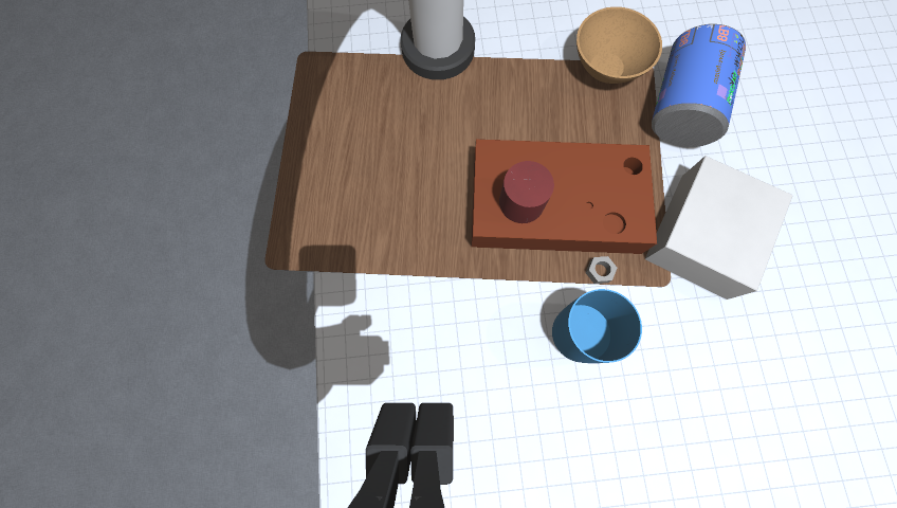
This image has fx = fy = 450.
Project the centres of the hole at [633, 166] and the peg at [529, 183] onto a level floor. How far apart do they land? About 12 cm.
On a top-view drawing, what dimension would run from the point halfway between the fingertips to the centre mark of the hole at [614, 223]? About 23 cm.
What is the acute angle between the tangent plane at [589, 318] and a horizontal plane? About 0°.
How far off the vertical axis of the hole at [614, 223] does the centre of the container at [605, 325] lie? About 11 cm.
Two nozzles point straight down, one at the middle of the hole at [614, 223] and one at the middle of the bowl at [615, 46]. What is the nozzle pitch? About 21 cm.
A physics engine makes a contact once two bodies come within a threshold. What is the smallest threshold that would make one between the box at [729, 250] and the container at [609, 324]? About 8 cm.
